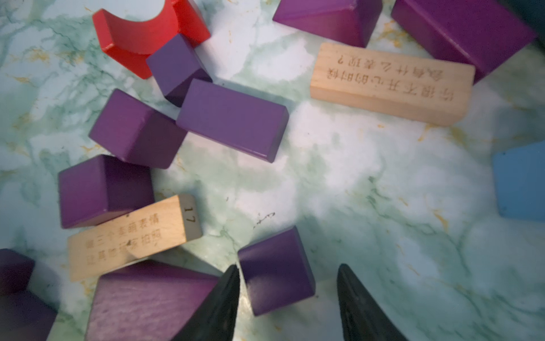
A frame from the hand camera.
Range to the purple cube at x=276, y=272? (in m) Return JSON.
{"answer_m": 0.094}
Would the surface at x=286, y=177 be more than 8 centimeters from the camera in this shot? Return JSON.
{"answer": true}
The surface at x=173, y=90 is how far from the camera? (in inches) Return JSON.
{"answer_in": 4.6}
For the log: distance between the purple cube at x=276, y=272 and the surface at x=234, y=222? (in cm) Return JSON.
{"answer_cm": 3.7}
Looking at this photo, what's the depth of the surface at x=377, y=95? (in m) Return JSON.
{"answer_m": 0.099}
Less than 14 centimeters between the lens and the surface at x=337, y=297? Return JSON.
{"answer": true}
